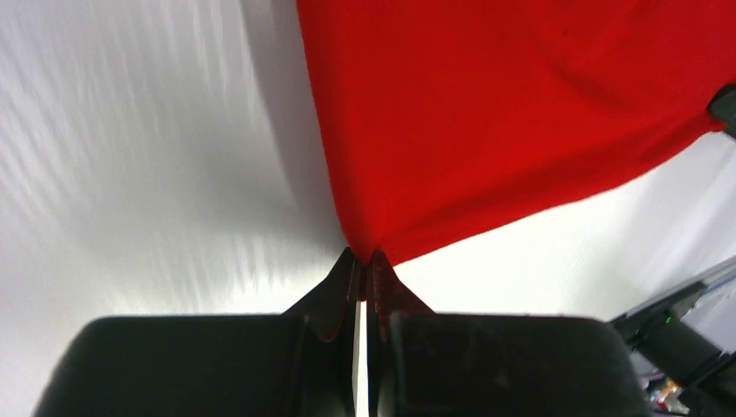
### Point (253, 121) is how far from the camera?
I'd say 0.105 meters.

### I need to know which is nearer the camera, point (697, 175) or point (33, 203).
Point (33, 203) is nearer the lens.

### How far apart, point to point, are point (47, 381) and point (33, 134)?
~0.090 meters

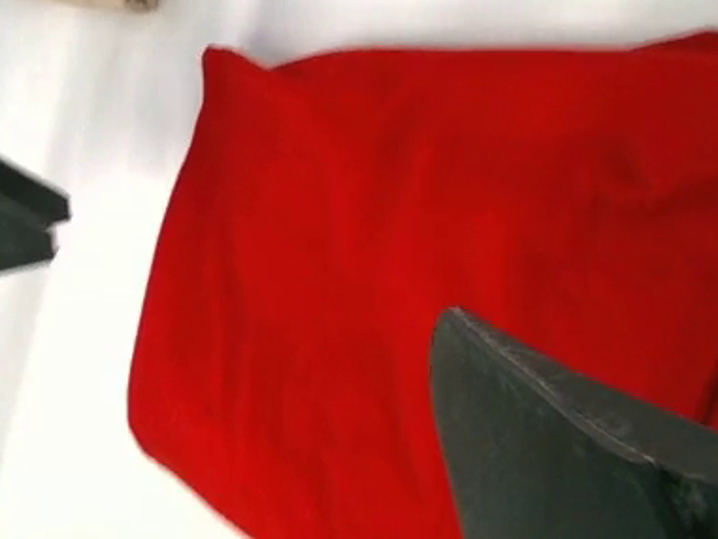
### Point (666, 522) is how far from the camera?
I'd say 0.078 meters.

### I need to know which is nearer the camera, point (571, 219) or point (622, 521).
Point (622, 521) is nearer the lens.

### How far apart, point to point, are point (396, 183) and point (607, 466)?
~0.201 meters

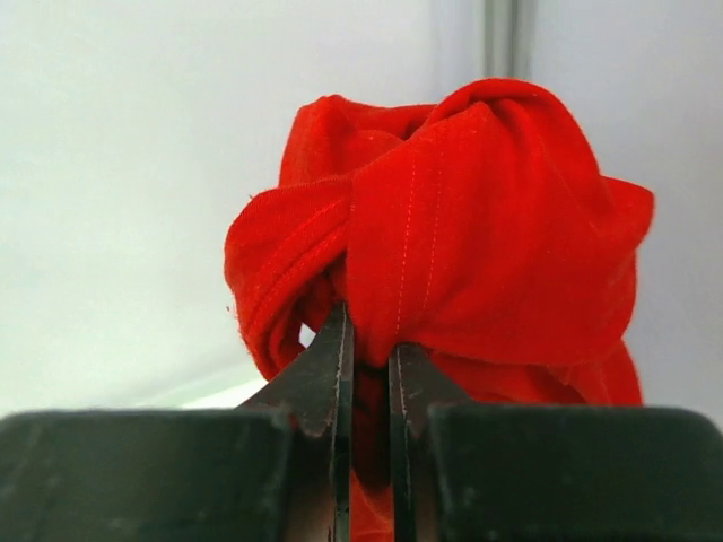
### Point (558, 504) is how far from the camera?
I'd say 0.030 meters.

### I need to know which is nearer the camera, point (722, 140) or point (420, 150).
Point (420, 150) is nearer the lens.

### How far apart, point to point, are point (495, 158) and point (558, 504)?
~0.100 meters

